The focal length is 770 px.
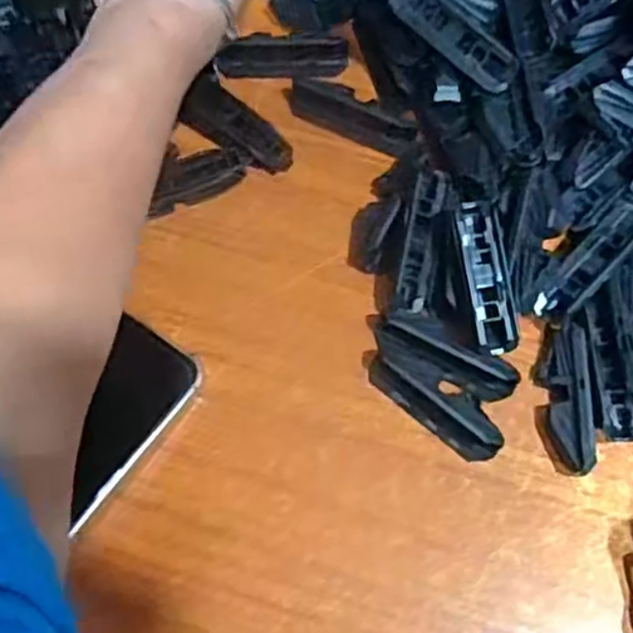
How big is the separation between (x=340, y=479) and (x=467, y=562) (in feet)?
0.229

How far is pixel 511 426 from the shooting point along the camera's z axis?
37.1 cm

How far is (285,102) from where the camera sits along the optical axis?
17.54 inches

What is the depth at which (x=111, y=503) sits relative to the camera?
356 millimetres

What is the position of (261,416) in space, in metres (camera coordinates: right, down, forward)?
(-0.026, 0.049, 0.377)

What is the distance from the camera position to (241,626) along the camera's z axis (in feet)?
1.112

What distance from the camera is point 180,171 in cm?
42.5

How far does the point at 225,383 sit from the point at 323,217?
0.104m

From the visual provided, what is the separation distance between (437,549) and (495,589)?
0.031 meters

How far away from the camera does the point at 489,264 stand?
374 millimetres

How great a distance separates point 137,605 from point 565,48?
0.347 meters

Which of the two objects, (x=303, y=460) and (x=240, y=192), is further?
(x=240, y=192)

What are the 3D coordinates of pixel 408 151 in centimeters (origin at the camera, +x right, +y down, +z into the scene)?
(5.1, -9.0, 42.9)

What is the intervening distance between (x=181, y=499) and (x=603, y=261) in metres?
0.235

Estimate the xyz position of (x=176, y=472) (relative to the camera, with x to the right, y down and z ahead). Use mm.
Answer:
(-66, 74, 365)

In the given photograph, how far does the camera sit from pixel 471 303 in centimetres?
36.8

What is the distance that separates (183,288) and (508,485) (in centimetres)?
19.0

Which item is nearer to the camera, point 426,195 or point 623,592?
point 623,592

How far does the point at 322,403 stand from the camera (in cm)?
37.7

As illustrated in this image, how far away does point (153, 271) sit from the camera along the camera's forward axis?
406mm

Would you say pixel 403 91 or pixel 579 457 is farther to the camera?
pixel 403 91
